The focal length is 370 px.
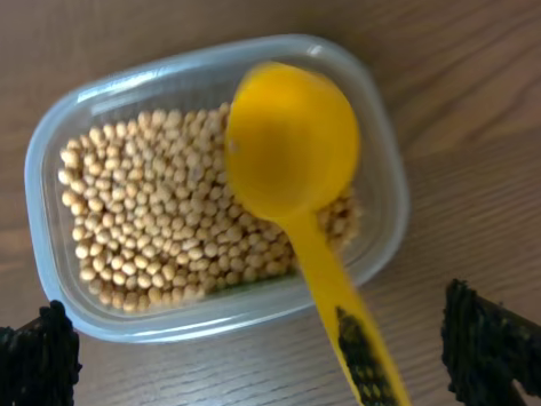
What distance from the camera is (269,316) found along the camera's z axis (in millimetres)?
155

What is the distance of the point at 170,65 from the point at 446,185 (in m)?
0.178

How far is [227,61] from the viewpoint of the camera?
167 millimetres

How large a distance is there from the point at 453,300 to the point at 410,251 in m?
0.143

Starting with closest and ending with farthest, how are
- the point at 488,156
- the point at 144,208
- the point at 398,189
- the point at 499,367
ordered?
the point at 499,367, the point at 398,189, the point at 144,208, the point at 488,156

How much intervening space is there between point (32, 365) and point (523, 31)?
1.066 feet

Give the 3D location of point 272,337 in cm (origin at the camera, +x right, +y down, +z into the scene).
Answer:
(0.1, 7.9, 21.9)

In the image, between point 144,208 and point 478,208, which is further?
point 478,208

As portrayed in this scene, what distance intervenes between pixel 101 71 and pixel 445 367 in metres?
0.253

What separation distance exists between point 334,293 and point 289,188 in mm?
47

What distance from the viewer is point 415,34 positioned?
0.256 m

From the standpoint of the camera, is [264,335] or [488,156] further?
[488,156]

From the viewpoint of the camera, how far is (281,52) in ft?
0.556

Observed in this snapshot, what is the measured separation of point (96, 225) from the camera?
0.172m

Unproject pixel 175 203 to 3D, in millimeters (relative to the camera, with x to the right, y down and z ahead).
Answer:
(-47, 0, 183)

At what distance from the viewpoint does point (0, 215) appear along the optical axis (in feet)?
0.739

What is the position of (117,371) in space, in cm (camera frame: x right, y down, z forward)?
(-9.1, 9.9, 21.3)

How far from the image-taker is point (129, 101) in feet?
0.563

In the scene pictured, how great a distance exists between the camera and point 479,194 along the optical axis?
237 millimetres

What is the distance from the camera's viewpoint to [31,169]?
0.516 ft

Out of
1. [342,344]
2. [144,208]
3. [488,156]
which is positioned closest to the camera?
[342,344]

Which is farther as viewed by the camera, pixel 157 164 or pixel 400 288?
pixel 400 288

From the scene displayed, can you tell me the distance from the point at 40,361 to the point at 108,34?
0.770 ft
